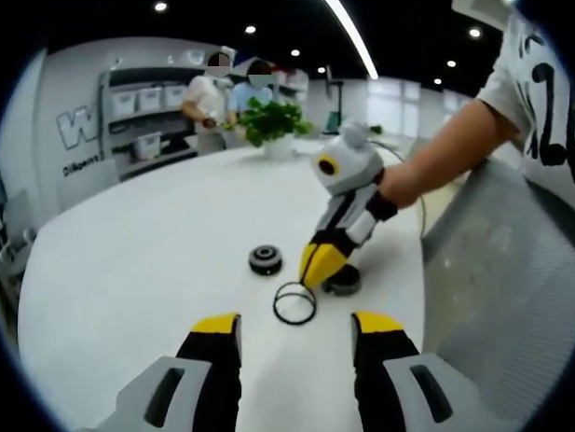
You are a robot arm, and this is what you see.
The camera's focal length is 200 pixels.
The camera sees pixel 252,155 at a depth of 108 cm.
The camera sees pixel 295,125 at a depth of 85 cm.
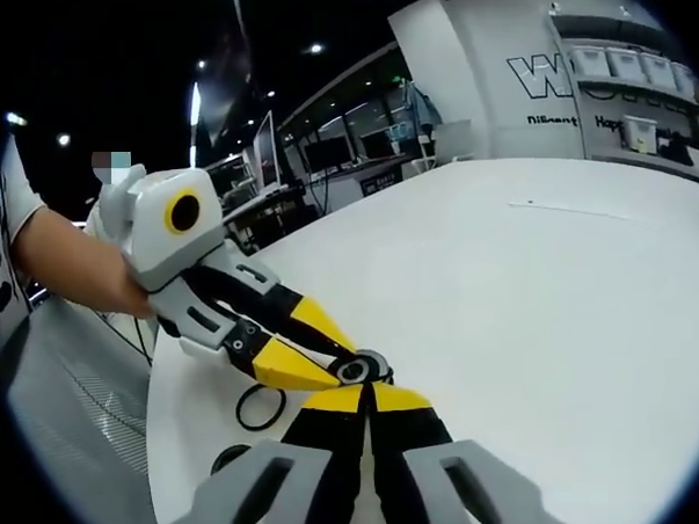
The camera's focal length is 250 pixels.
The camera sees pixel 346,177 at a depth of 200 cm.
The camera sees pixel 459,357 at a depth of 14 cm.
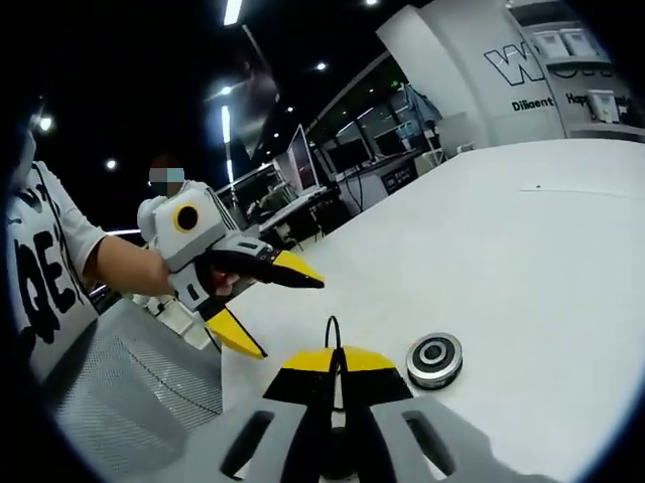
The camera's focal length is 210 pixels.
The camera sees pixel 378,120 at a depth of 326 cm.
The camera sees pixel 343,138 at a depth of 406 cm.
